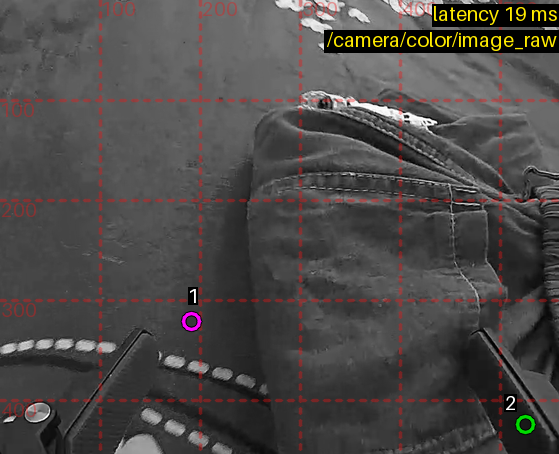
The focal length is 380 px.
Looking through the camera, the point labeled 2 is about 6.6 cm away.
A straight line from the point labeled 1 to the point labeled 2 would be 11.5 cm long.
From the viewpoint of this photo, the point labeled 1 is 13.8 cm away.
